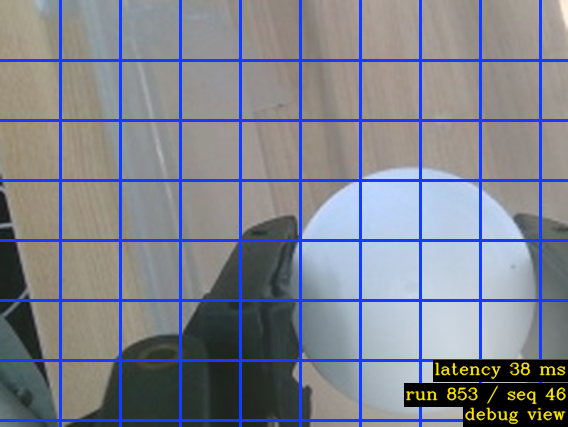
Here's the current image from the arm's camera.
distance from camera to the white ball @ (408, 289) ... 0.085 meters
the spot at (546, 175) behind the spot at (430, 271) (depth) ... 0.103 meters
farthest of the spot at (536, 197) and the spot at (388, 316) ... the spot at (536, 197)
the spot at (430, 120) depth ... 0.195 meters
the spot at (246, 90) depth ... 0.207 meters
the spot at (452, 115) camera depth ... 0.193 meters
